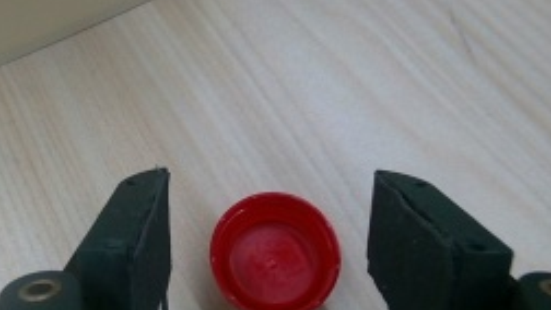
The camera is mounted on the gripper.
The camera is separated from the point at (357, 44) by 0.168 m.
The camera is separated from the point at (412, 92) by 0.160 m.
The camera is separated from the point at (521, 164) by 0.152 m.
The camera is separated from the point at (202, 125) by 0.149 m.
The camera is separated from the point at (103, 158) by 0.141 m.
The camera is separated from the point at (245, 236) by 0.130 m.
